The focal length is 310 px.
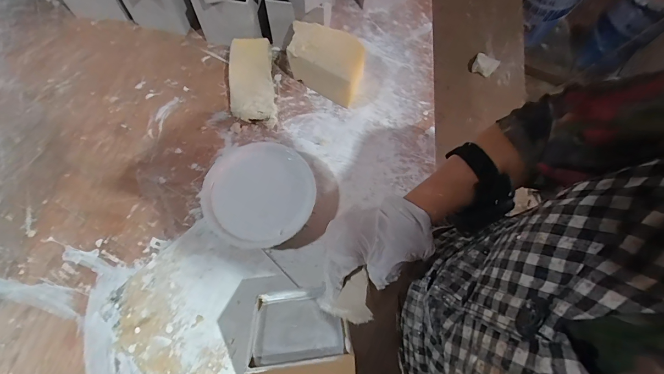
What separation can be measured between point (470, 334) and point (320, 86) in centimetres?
50.0

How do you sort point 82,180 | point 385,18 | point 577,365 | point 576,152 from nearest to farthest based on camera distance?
point 577,365 → point 576,152 → point 82,180 → point 385,18

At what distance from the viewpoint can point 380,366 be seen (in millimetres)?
453

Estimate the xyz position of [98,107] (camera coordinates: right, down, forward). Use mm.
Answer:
(-447, -152, 601)

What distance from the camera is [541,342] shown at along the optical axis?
0.576ft

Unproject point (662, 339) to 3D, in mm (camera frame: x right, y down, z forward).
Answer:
(156, 72, 148)

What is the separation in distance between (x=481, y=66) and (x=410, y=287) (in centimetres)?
83.7

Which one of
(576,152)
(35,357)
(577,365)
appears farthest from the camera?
(35,357)

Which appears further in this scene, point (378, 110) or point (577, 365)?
point (378, 110)

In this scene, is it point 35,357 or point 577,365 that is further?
point 35,357

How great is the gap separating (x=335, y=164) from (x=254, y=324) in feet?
1.00

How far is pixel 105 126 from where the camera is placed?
0.58 metres

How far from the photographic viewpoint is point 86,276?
0.48 m

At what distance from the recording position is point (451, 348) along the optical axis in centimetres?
25.4

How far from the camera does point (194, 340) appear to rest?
454 millimetres

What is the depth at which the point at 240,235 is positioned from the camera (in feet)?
1.55

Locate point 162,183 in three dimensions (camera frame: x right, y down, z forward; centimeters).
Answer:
(-29.7, -0.6, 55.0)

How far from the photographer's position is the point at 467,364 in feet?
0.76

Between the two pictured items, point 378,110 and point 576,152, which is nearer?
point 576,152

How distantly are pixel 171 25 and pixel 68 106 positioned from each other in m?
0.26

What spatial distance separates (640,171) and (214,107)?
0.61 meters

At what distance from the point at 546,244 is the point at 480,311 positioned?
68 mm

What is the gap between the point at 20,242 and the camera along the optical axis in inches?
19.79
